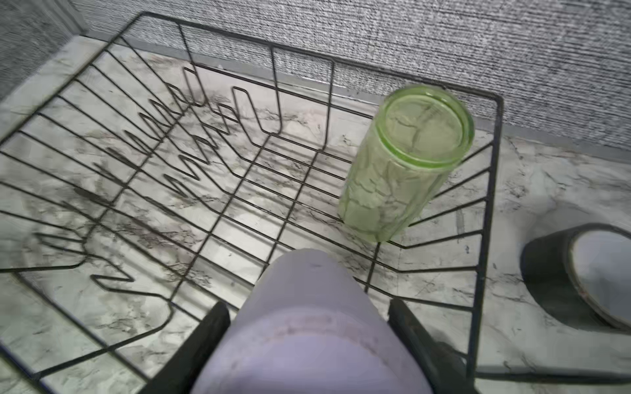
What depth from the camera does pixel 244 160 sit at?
300 mm

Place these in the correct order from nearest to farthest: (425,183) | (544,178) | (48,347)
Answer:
1. (425,183)
2. (48,347)
3. (544,178)

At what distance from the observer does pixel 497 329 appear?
0.748ft

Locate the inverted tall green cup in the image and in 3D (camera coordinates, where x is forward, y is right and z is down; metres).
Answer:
[403, 170], at (0.136, 0.059, -0.012)

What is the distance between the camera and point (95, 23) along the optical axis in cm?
51.6

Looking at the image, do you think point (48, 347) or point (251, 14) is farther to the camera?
point (251, 14)

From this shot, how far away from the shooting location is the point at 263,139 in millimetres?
347

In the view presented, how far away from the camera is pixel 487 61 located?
29.8 centimetres

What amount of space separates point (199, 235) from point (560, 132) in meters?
0.543

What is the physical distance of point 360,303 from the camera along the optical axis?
7.1 cm

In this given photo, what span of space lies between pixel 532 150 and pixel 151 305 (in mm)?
533

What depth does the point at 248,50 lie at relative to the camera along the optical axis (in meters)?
0.425

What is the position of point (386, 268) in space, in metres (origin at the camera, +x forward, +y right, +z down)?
(0.260, 0.094, 0.084)

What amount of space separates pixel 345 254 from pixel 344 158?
0.130m

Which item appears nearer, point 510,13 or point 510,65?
point 510,13

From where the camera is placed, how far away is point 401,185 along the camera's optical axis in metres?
0.146

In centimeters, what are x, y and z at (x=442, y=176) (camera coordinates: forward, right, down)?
(13.6, 8.3, -0.9)

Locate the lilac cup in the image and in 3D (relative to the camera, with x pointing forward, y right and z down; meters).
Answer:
(307,324), at (0.058, 0.000, 0.033)

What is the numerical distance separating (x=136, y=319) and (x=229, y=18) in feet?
1.473
